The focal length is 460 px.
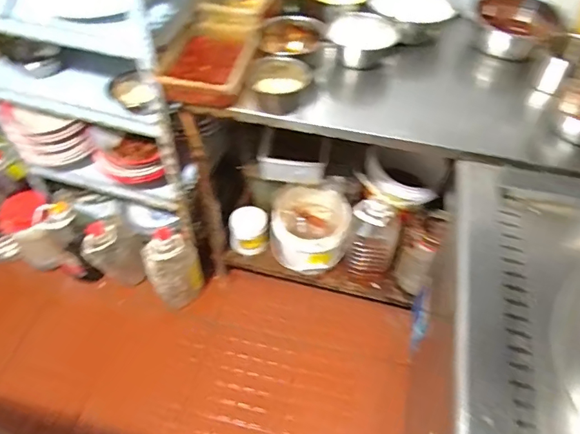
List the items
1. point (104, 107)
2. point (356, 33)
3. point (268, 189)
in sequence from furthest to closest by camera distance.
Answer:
1. point (268, 189)
2. point (104, 107)
3. point (356, 33)

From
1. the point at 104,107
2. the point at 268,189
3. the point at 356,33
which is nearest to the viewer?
the point at 356,33

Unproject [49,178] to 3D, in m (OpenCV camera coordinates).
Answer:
(-0.831, -0.135, 1.587)

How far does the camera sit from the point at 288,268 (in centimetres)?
158.6

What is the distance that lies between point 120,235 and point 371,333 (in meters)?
0.899

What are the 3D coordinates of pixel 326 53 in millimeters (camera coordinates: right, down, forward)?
(103, -466, 1305)

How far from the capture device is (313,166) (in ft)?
4.825

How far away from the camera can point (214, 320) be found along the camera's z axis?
166.6 centimetres

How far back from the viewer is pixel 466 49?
1311 mm

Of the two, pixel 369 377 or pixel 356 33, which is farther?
pixel 369 377

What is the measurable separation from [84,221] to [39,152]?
11.18 inches

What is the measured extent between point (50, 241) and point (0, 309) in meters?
0.300

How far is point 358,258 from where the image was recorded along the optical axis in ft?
5.016

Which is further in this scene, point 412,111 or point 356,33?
point 412,111

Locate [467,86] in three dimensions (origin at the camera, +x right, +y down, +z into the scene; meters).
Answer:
(0.515, -0.379, 1.335)

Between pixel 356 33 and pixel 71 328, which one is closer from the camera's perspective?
pixel 356 33

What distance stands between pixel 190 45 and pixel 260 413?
1.141m

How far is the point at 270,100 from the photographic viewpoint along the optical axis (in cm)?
106.3

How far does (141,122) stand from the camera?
1.213m

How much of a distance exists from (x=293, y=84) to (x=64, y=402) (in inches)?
50.44

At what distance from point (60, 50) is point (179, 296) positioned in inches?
33.67

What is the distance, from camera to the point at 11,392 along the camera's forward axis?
1522 mm

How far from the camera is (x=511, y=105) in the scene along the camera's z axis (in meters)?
1.252
